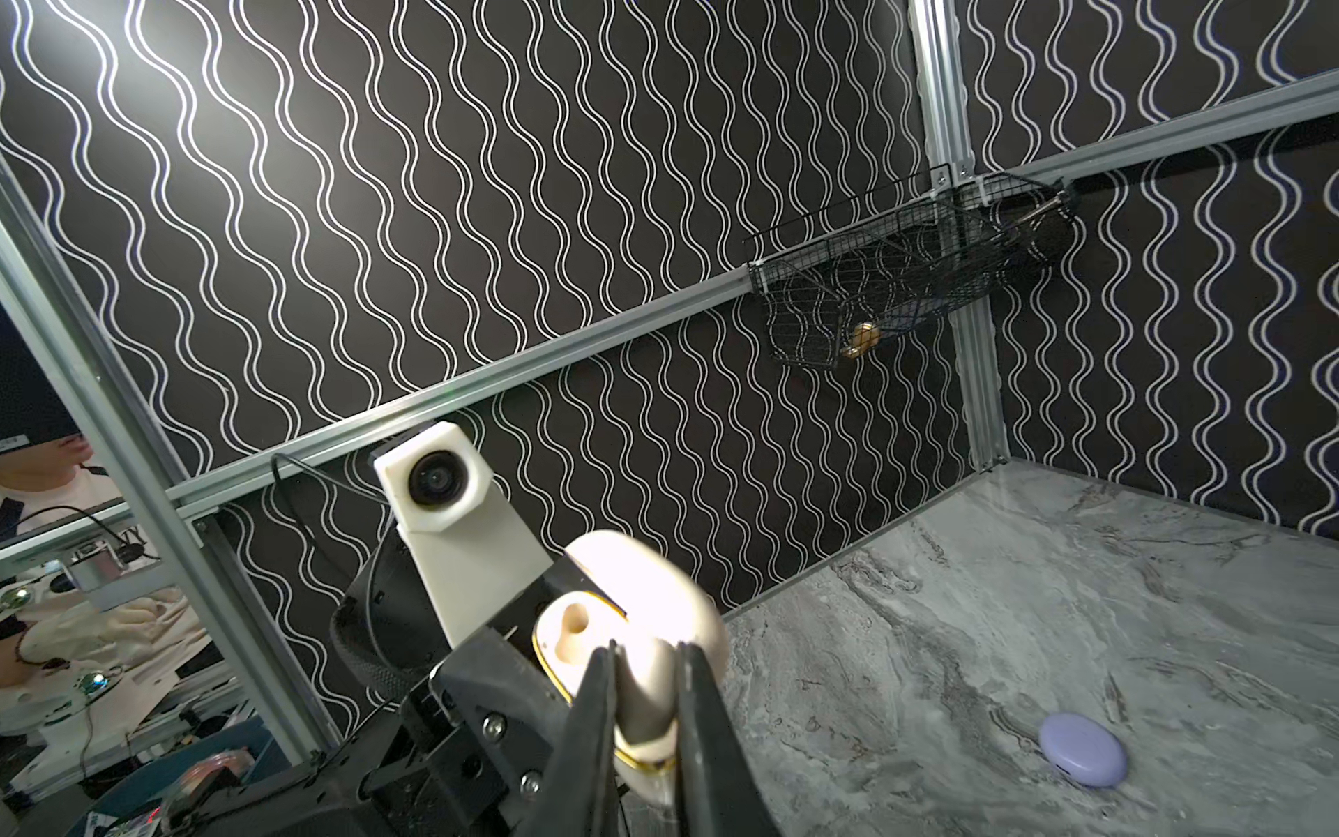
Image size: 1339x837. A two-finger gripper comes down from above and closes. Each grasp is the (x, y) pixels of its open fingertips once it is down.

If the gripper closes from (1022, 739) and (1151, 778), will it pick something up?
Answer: Yes

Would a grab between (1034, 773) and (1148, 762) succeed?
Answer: Yes

